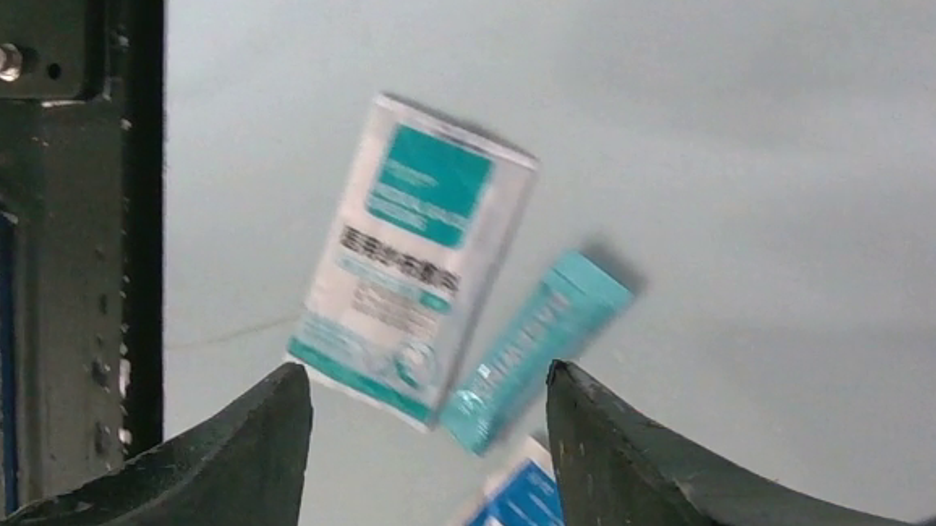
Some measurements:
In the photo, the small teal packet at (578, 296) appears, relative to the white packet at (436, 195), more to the right.
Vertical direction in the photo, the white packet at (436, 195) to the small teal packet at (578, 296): down.
